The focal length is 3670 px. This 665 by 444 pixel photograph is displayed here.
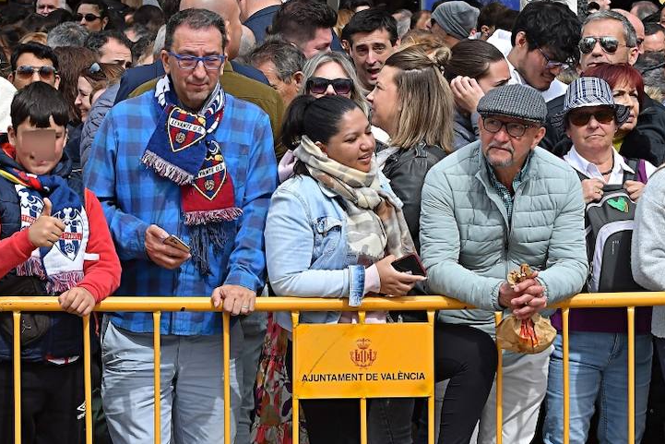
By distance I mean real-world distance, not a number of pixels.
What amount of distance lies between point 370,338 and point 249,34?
491cm

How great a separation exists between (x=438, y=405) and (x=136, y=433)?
1.45m

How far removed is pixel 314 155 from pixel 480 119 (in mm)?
656

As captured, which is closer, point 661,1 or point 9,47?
point 9,47

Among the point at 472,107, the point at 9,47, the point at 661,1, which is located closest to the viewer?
the point at 472,107

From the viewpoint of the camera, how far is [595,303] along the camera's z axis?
13.7 m

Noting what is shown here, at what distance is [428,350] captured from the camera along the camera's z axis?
13695 mm

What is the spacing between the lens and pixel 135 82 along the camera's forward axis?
1525 cm

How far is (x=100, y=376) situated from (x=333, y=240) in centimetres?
214

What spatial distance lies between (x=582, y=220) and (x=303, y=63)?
134 inches

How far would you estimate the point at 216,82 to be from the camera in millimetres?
13870

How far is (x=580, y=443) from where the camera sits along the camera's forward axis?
47.5 ft

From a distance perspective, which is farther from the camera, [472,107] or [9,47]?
[9,47]

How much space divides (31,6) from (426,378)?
922 inches

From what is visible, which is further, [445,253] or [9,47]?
[9,47]

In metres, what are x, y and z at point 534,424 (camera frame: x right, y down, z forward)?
(0.78, 0.78, 14.16)

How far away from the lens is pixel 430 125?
14.8 m

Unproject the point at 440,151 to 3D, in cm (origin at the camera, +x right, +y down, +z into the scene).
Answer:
(44, -28, 1484)

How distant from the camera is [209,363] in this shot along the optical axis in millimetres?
13814

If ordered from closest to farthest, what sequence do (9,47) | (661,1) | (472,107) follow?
(472,107) → (9,47) → (661,1)

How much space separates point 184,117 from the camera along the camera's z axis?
13758 mm

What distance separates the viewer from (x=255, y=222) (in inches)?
543

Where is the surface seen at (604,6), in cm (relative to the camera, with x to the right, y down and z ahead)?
(210, -166, 2832)
